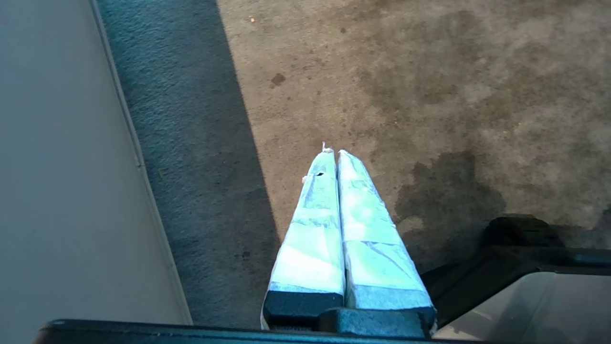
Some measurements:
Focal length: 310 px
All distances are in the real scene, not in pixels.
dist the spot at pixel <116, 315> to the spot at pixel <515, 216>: 636 millimeters
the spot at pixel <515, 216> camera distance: 571 millimeters
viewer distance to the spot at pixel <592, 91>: 535 millimeters
